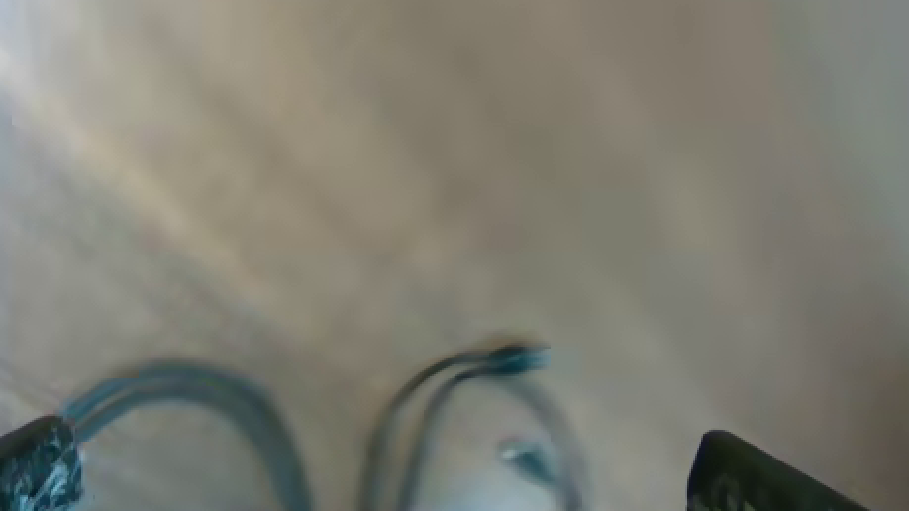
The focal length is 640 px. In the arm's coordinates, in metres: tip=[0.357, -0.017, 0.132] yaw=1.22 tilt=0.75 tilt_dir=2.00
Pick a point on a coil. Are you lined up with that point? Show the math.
Coil: pixel (278, 436)
Going straight down, the gripper lands at: (147, 342)
Gap right in the picture ≈ 0.049 m
Gap up in the picture ≈ -0.038 m
Picture right, in the arm's axes = (cos(yaw), sin(yaw)) = (cos(1.22), sin(1.22)) = (0.344, 0.939)
Picture up, in the arm's axes = (-sin(yaw), cos(yaw)) = (-0.939, 0.344)
Move = gap right × picture right + gap up × picture up = 0.049 × (0.344, 0.939) + (-0.038) × (-0.939, 0.344) = (0.053, 0.033) m
Goal = tip + move = (0.357, -0.017) + (0.053, 0.033) = (0.410, 0.016) m
Distance to move = √(0.053² + 0.033²) = 0.062 m
Lined up (within 0.02 m)? 0.062 ≥ 0.02, so no
